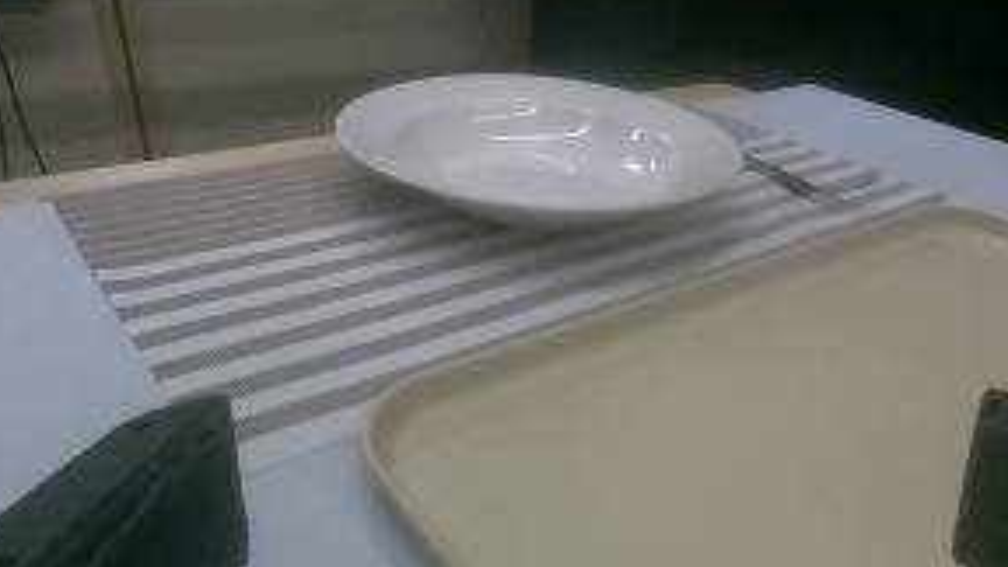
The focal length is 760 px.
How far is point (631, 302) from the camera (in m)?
0.325
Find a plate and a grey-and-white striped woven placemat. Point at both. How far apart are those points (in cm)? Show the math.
Plate: at (544, 152), depth ≈ 45.3 cm
Grey-and-white striped woven placemat: at (295, 281), depth ≈ 31.9 cm
Difference across the image ≈ 14.4 cm
Depth difference = 45.3 − 31.9 = 13.4 cm
Distance = √(difference across the image² + depth difference²) = √(14.4² + 13.4²) = 19.7 cm
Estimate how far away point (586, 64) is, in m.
1.419
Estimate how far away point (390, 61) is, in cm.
158.9
